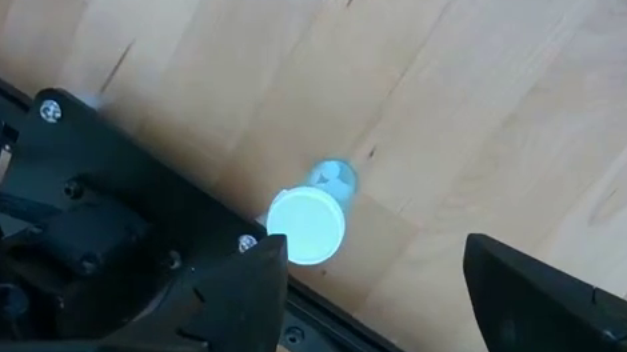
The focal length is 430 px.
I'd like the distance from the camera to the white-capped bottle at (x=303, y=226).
around 5.8 in
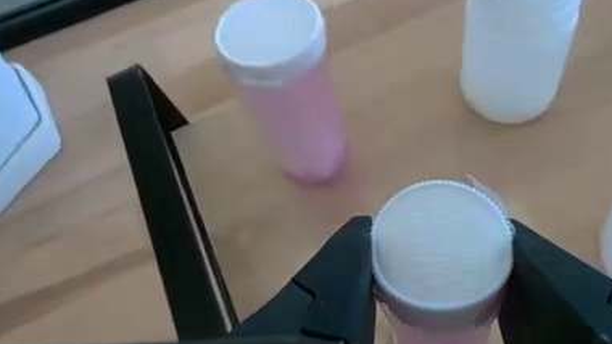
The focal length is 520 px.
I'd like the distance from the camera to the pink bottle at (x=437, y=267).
around 3.5 in
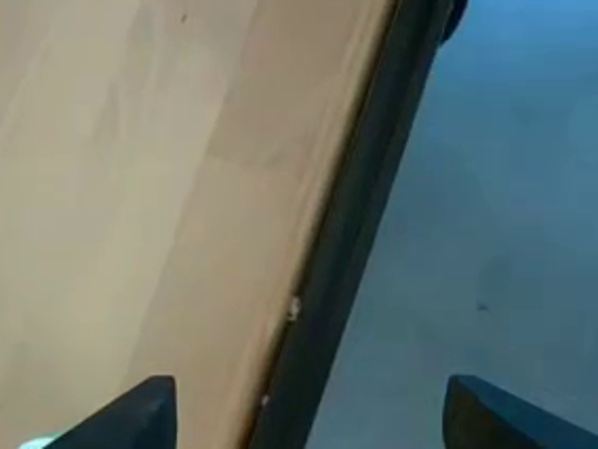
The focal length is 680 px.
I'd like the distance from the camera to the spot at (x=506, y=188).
around 44.4 in
